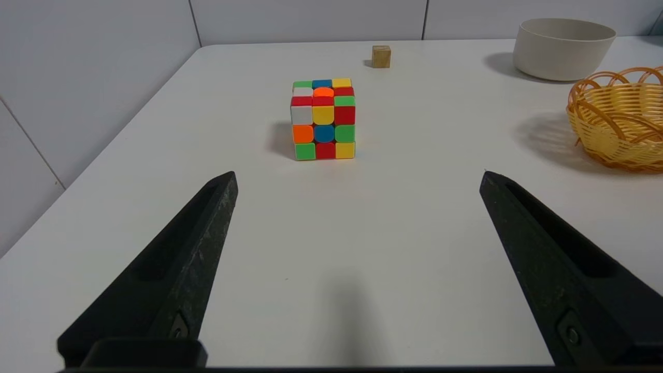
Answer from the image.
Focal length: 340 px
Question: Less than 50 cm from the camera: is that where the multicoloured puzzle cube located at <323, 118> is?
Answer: yep

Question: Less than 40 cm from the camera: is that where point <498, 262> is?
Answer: yep

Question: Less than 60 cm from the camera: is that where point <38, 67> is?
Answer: yep

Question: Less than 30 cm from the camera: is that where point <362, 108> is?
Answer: nope

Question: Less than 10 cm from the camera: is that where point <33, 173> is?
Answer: nope

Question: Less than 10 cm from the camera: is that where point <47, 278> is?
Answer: nope

